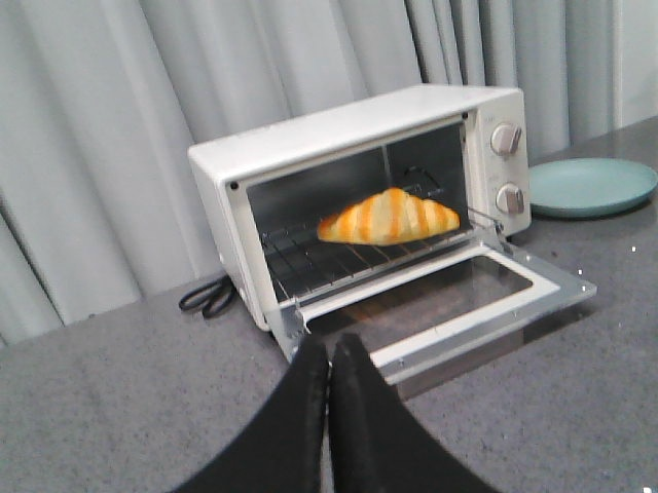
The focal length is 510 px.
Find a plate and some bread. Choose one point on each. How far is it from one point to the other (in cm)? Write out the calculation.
Plate: at (590, 187), depth ≈ 76.3 cm
Bread: at (392, 218), depth ≈ 52.4 cm
Gap in the image plane ≈ 32.8 cm
Depth gap = 76.3 - 52.4 = 23.9 cm
Total distance = sqrt(gap in the image plane^2 + depth gap^2) = sqrt(32.8^2 + 23.9^2) = 40.6 cm
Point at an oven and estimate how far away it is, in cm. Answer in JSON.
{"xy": [439, 303], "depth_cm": 55.6}
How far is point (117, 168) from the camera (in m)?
0.656
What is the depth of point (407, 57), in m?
0.810
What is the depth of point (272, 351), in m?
0.540
